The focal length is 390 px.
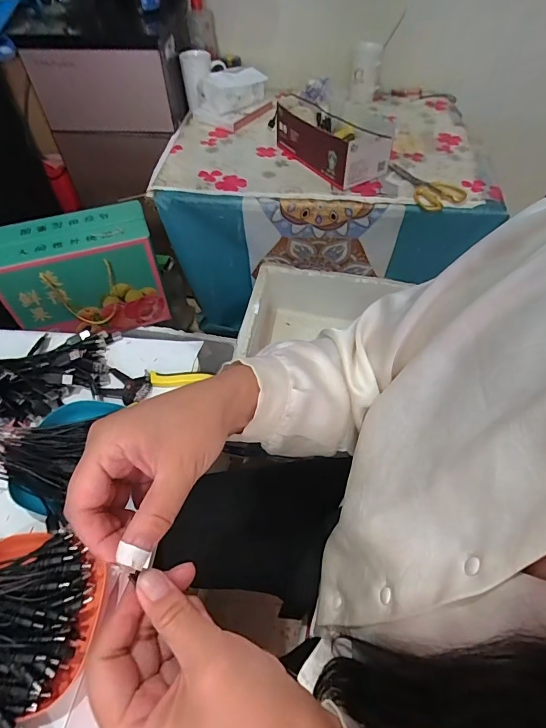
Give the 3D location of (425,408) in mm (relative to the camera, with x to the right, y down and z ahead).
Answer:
(113, 33, 292)

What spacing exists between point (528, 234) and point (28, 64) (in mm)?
1041

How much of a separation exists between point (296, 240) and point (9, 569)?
2.416ft

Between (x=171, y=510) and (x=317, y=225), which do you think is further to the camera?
(x=317, y=225)

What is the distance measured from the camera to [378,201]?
2.589 ft

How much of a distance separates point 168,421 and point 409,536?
7.16 inches

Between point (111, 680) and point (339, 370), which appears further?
point (339, 370)

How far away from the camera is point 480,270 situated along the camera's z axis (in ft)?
0.881

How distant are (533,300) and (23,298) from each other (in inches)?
35.57

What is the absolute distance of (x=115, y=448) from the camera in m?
0.224

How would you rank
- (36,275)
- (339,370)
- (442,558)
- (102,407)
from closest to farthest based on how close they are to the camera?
(442,558)
(339,370)
(102,407)
(36,275)

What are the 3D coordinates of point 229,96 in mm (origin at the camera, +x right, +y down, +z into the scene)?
(-104, -649, 955)

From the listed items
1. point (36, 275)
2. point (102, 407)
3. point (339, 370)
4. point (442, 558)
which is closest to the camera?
point (442, 558)

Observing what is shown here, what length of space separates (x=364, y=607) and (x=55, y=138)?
1.152 metres

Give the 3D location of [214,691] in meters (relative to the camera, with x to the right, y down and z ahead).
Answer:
(-0.027, 0.153, 0.184)

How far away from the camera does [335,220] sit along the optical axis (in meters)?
0.803

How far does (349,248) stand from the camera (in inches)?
34.59

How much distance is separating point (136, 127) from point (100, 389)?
70.0 centimetres

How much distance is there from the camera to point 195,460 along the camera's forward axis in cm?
24.1

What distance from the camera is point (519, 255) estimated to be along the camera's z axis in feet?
0.817

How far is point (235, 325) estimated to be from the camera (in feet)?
3.445

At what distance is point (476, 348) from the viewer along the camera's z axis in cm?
25.8

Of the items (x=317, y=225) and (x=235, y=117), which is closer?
(x=317, y=225)
